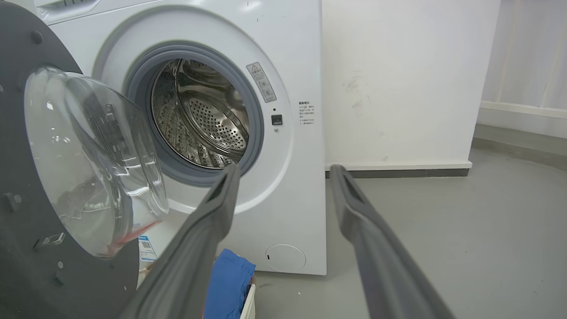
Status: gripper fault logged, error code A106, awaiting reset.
### Estimate, in the real 3D scene, the distance from the point at <73, 270> to the machine at <305, 63>.
42.9 cm.

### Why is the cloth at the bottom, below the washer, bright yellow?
It isn't yellow, the cloth down there is blue.

### quick q: the machine at <305, 63> under 20 cm from the cam? (yes/no)
No.

### What is the Euclidean distance between the point at <73, 163> and the point at <465, 34>?
119.7 cm.

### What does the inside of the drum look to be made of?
It looks like perforated shiny metal, probably stainless steel.

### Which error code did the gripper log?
Error code A106

### What is the distance between the camera and the point at <73, 270>?
22.0 cm.

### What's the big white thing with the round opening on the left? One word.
Washer

